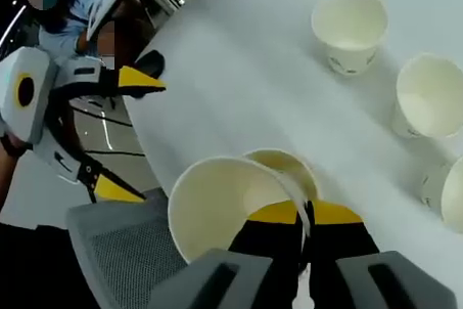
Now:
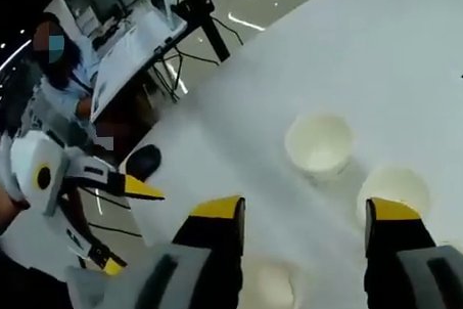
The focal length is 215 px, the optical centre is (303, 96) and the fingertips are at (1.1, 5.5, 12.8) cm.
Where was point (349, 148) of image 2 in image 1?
[381, 34]
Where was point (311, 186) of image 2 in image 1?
[334, 78]
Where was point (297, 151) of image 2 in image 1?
[325, 30]
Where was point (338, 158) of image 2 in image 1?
[371, 42]
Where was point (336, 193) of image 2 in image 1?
[364, 87]
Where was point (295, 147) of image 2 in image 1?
[322, 26]
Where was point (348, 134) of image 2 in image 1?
[382, 18]
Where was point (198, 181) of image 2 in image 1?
[207, 78]
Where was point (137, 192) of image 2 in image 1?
[134, 85]
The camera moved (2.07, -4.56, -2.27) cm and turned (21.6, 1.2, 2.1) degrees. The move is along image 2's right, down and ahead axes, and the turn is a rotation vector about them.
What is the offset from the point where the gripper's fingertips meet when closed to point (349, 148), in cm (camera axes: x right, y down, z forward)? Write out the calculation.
Match in image 1: (381, 34)
Lens distortion: too large to triangulate
Depth by eye ≈ 20.9 cm
Right of the camera = (x − centre x) × depth / focal length = (349 − 303) × 20.9 / 215 = 4.5 cm
Down from the camera = (y − centre y) × depth / focal length = (148 − 96) × 20.9 / 215 = 5.1 cm
From the fingertips = (right, down, depth) − fingertips = (4.5, 5.1, 20.9) − (1.1, 5.5, 12.8) = (3.4, -0.4, 8.1) cm
Would the fingertips close on that exact spot? no
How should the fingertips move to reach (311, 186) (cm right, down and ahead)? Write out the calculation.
Match in image 1: (334, 78)
Lens distortion: too large to triangulate
Depth by eye ≈ 26.6 cm
Right of the camera ≈ 1.0 cm
Down from the camera ≈ 11.9 cm
From the fingertips = (right, down, depth) − fingertips = (1.0, 11.9, 26.6) − (1.1, 5.5, 12.8) = (-0.1, 6.4, 13.8) cm
Would the fingertips close on that exact spot? no
